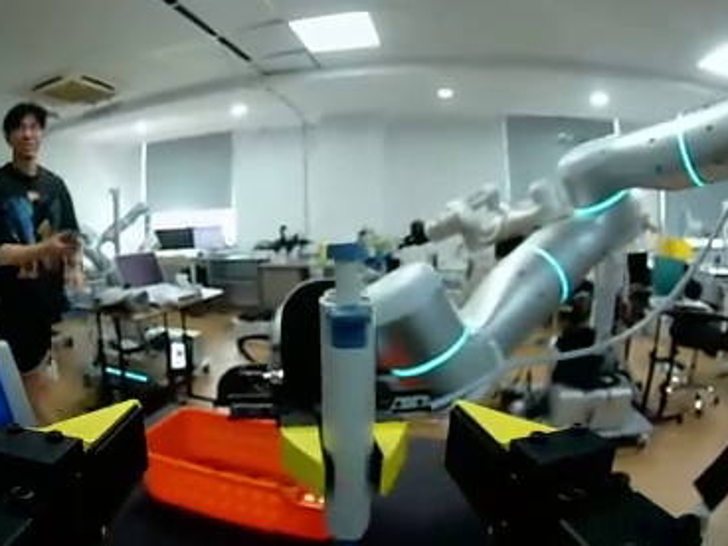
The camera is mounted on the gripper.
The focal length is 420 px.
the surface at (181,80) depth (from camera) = 3502 millimetres.
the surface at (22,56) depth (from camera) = 2153 millimetres.
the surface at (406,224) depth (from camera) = 5198 millimetres.
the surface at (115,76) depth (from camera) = 3086 millimetres.
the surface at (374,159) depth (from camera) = 5199 millimetres.
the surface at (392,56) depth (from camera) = 3414 millimetres.
